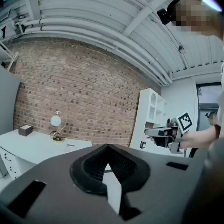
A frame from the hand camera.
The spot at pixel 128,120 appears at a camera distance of 1.366 meters.
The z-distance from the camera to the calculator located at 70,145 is 0.681 meters.
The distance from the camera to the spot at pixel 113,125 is 1.209 meters.
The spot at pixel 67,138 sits 0.867 meters from the camera.
